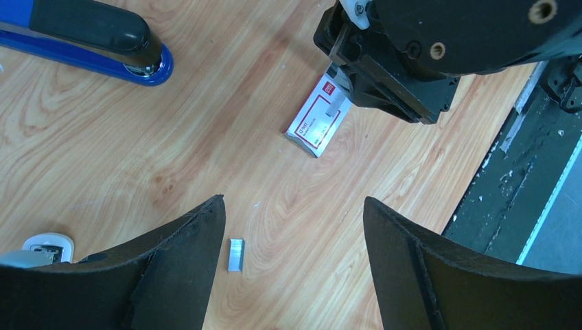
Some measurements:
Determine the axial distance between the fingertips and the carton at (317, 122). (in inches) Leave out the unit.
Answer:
4.8
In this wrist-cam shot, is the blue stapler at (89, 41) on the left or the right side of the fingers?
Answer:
left
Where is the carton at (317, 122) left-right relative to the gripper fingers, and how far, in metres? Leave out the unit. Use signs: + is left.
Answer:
-0.020
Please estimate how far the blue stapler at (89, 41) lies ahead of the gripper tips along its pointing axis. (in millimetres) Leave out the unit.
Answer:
85
